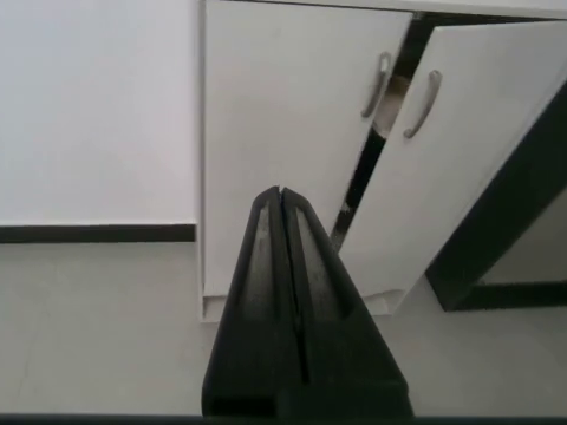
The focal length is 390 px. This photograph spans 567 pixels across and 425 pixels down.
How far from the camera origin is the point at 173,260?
1.163 m

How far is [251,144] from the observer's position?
61.7 cm

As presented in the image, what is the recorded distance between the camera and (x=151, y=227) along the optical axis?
1140 mm

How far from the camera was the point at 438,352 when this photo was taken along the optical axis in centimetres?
113.9

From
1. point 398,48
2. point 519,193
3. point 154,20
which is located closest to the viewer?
point 398,48

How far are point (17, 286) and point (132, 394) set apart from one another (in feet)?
1.532

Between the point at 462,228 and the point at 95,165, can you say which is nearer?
the point at 95,165

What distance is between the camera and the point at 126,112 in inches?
34.28

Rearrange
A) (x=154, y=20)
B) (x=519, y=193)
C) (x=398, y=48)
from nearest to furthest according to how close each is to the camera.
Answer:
(x=398, y=48) → (x=154, y=20) → (x=519, y=193)

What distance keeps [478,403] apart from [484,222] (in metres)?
0.488

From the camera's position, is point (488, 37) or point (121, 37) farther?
point (121, 37)

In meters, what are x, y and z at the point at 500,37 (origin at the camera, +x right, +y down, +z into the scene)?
(0.303, -0.247, 0.569)

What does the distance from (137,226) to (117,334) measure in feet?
1.048

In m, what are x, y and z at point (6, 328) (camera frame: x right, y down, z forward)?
(-0.727, 0.306, 0.936)

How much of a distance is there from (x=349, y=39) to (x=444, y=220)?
0.500 meters

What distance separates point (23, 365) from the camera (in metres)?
0.889

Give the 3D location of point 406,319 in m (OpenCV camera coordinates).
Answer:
(0.368, 0.322, 1.188)

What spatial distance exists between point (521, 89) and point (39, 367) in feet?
3.843

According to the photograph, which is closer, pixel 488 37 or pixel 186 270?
pixel 488 37

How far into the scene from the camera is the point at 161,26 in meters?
0.753

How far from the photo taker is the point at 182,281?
3.680 feet

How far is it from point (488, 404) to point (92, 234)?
121.6 cm

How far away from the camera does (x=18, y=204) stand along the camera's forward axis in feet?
3.293
